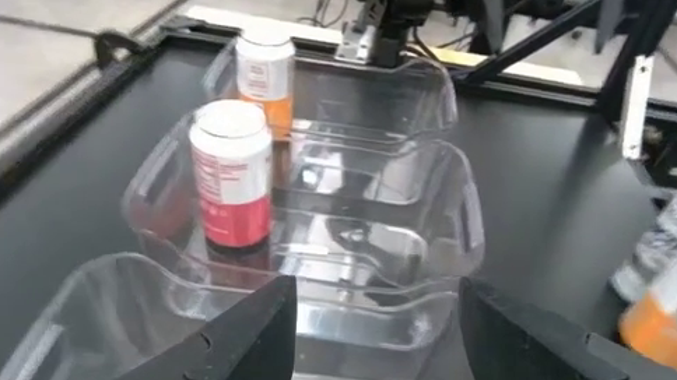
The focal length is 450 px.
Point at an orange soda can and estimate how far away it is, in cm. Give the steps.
Pixel: (263, 48)
Endpoints: (237, 83), (293, 83)
Span in pixels = 293 - 237 = 56 px
True span ≈ 6.3 cm
Distance from the camera = focal length · true span / span in pixels = 450 · 6.3 / 56 = 50.6 cm
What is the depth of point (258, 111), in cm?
37.6
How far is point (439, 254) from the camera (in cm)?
44.4
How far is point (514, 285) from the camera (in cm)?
43.1
